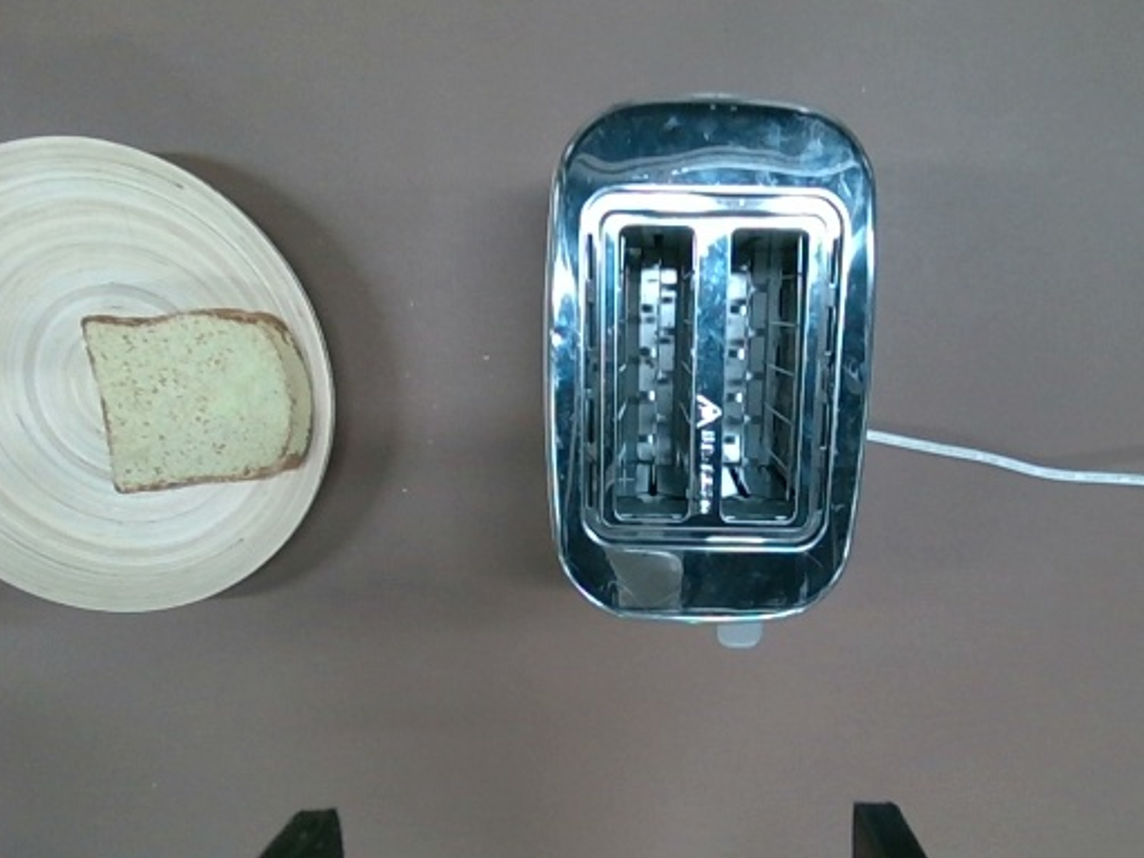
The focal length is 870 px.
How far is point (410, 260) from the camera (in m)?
0.57
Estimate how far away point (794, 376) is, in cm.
42.6
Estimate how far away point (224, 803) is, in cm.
65.6
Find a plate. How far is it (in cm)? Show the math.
Pixel: (61, 233)
Endpoints: (134, 148), (134, 611)
Span in pixels = 611 − 148 = 463 px
Physical span ≈ 29.9 cm
Distance = focal length × physical span / span in pixels = 870 × 29.9 / 463 = 56.2 cm
